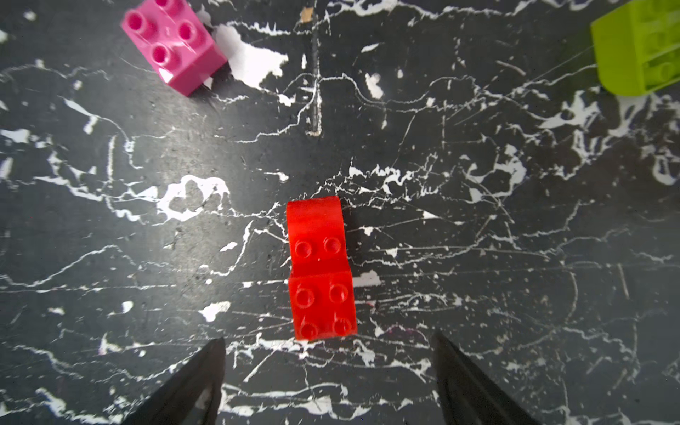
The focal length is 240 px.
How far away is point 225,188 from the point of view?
144 mm

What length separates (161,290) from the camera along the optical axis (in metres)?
0.151

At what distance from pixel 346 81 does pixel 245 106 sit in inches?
2.37

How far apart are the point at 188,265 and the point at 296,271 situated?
7.6 centimetres

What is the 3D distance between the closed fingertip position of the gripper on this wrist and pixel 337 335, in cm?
2.9

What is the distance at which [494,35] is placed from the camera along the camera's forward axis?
0.143 m

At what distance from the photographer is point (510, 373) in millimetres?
180

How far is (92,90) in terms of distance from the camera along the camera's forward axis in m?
0.132

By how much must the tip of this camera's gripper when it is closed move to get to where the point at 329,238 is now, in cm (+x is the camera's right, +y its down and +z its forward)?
(-0.2, -3.9, 3.5)

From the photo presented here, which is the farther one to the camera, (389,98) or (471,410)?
(389,98)

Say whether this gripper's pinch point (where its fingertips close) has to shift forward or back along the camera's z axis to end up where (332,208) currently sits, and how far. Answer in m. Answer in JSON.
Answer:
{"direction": "forward", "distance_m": 0.042}

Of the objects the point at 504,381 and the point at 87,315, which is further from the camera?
the point at 504,381

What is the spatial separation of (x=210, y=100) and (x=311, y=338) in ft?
0.441

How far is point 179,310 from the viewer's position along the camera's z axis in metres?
0.153

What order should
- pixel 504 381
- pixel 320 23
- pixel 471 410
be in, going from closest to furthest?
pixel 471 410 < pixel 320 23 < pixel 504 381

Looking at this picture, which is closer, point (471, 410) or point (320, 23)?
point (471, 410)

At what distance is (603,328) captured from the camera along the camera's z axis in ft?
0.593

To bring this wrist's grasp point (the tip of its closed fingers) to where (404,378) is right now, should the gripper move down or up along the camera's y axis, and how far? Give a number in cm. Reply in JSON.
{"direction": "down", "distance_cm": 6.0}

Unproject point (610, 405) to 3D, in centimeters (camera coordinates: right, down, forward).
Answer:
(22.6, 14.3, 19.3)

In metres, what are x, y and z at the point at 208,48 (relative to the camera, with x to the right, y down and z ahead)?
(-0.060, -0.077, 0.117)

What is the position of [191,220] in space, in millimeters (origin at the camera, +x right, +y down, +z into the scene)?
(-85, 3, 146)

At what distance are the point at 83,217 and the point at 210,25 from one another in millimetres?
128

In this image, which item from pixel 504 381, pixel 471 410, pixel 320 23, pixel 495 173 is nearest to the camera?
pixel 471 410

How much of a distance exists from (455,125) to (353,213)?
8.2cm

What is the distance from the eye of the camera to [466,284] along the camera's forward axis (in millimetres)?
166

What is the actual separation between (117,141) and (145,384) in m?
0.147

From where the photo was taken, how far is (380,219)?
6.08 inches
